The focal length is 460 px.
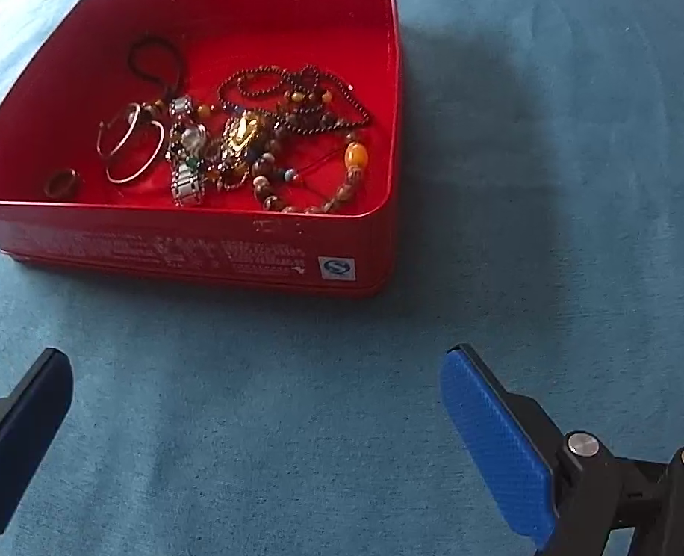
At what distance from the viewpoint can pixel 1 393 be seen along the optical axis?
20.3cm

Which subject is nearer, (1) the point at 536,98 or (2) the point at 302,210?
(2) the point at 302,210

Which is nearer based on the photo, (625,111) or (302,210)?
(302,210)

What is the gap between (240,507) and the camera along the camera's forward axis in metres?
0.181

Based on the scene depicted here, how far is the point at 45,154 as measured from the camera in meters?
0.270

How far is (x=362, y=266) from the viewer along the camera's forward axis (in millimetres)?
193

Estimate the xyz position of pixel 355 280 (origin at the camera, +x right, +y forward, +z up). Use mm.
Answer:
(6, 204, -1)

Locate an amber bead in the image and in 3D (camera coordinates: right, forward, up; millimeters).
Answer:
(358, 156), at (10, 247, 66)

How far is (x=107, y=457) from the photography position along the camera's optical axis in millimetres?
190

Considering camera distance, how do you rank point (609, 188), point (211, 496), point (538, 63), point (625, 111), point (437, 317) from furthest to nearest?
point (538, 63) → point (625, 111) → point (609, 188) → point (437, 317) → point (211, 496)

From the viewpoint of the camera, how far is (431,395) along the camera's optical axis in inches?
7.78

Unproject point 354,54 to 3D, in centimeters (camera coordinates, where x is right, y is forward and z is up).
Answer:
(1.3, 30.2, 15.9)

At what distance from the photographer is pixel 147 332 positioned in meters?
0.218

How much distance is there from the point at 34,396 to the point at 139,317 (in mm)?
150

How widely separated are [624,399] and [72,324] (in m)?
0.290

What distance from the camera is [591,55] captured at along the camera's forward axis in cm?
28.5

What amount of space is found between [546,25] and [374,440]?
0.327 metres

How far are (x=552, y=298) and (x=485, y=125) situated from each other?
0.373 feet
